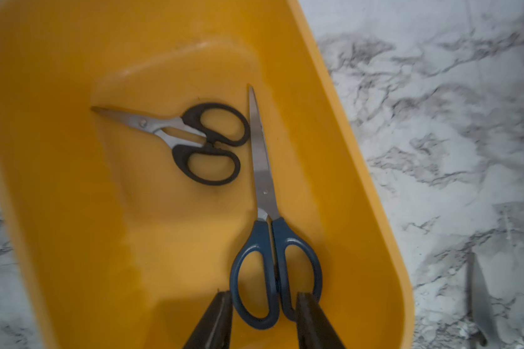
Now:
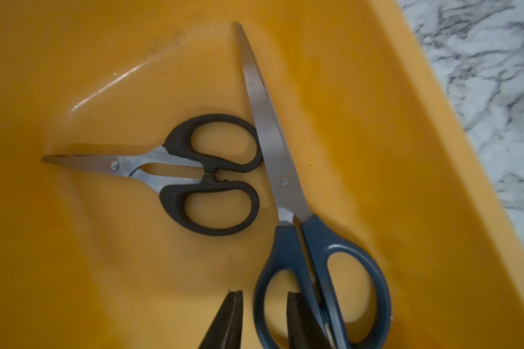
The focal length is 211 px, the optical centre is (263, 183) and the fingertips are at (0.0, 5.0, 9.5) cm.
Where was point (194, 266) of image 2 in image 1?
[190, 205]
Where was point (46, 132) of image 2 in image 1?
[91, 90]
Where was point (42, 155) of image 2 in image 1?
[90, 106]
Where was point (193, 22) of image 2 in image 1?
[208, 35]
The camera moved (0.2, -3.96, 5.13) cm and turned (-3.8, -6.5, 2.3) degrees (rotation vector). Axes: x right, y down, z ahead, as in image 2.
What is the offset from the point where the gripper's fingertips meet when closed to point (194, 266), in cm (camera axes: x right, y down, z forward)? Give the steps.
Same point in image 1: (190, 205)
Lens distortion: small
With the camera's turn undone = (190, 205) rotated by (3.8, 6.5, -2.3) degrees = (217, 193)
Parallax in y = 193 − 266 = -73 px
Pixels from centre = 193 − 183 = 10 px
Depth = (focal length × move down − pixels from centre × move ahead) / parallax = (211 × (-3.96) − 10 × 5.13) / (-73) = (-835.56 − 51.3) / (-73) = -886.86 / (-73) = 12.1 cm
Right of the camera ≈ -4.0 cm
Down from the camera ≈ 4.5 cm
From the fingertips = (right, down, depth) − fingertips = (-4.0, 4.5, 12.1) − (0.0, 5.0, 9.5) = (-4.0, -0.5, 2.6) cm
Between the fingers? no
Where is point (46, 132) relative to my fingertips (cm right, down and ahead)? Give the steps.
Same point in image 1: (91, 90)
Lens distortion: small
With the camera's turn undone = (91, 90) rotated by (3.8, 6.5, -2.3) degrees = (120, 87)
Parallax in x = 120 − 46 = 74 px
Pixels from centre = 120 − 263 = -143 px
Depth = (focal length × move right − pixels from centre × move ahead) / parallax = (211 × 0.2 − (-143) × 5.13) / 74 = (42.2 − (-733.59)) / 74 = 775.79 / 74 = 10.5 cm
Right of the camera ≈ -10.9 cm
Down from the camera ≈ -2.4 cm
From the fingertips = (right, down, depth) − fingertips = (-10.9, -2.4, 10.5) − (0.0, 5.0, 9.5) = (-10.9, -7.4, 1.0) cm
Between the fingers? no
